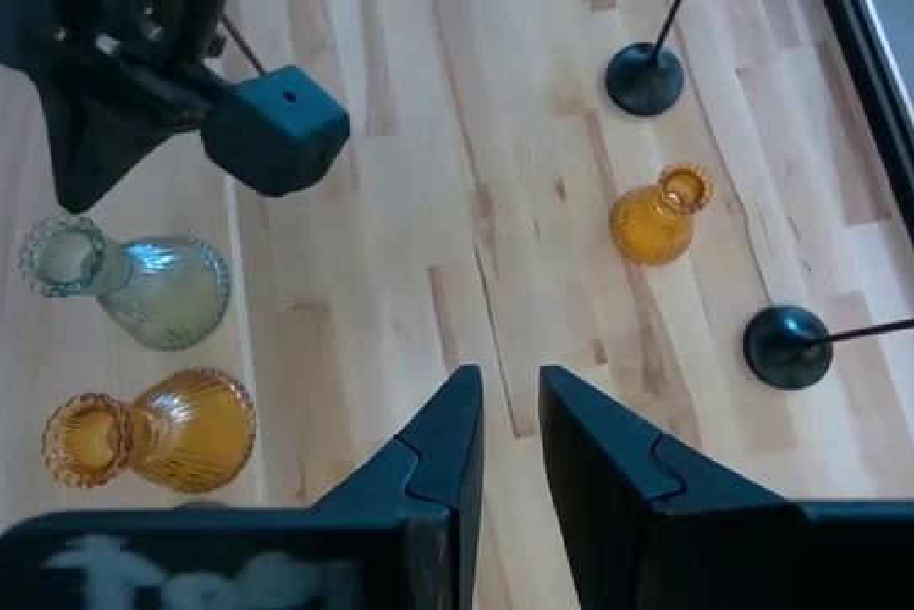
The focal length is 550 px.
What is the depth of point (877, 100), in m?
0.467
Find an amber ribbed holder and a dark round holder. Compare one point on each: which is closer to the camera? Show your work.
Amber ribbed holder: pixel (176, 434), depth ≈ 27.8 cm
Dark round holder: pixel (644, 77), depth ≈ 47.9 cm
Comparison: 27.8 < 47.9
Closer: amber ribbed holder
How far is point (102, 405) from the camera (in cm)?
23.5
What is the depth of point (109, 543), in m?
0.033
